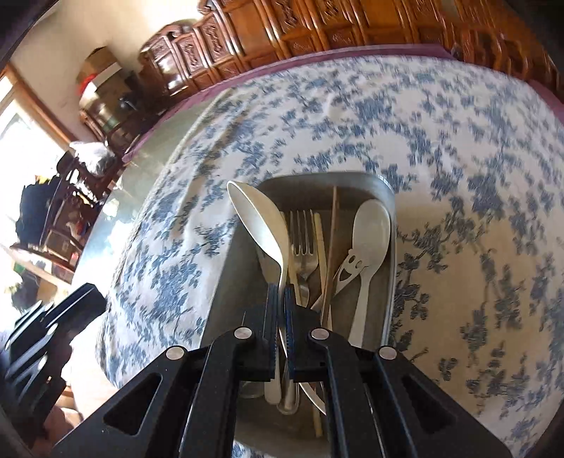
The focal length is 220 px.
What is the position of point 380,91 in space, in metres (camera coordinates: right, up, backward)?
(0.173, 0.253, -0.283)

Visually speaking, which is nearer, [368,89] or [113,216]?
[368,89]

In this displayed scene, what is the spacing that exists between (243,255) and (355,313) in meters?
0.103

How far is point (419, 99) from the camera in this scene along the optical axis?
0.796 feet

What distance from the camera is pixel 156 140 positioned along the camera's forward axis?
61.0cm

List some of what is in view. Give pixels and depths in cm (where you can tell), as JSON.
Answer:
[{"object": "face cut-out", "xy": [353, 266], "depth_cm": 16.3}, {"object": "metal tray", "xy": [391, 247]}, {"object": "large white spoon", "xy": [259, 226], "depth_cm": 14.2}]

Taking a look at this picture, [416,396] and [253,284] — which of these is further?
[253,284]

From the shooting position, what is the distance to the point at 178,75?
1.119m

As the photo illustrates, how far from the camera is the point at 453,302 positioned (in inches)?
5.02

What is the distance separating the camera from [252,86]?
1.591ft

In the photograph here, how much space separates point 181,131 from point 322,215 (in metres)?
0.539

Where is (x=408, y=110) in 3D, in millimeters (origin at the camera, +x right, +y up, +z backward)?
(189, 188, -239)

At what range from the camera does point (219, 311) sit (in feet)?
0.504

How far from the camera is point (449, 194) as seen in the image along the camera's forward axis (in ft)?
0.548

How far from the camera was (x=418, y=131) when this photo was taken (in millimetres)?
216

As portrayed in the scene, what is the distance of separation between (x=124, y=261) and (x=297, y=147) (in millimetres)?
360

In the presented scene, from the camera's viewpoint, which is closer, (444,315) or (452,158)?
(444,315)

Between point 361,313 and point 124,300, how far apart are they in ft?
1.126
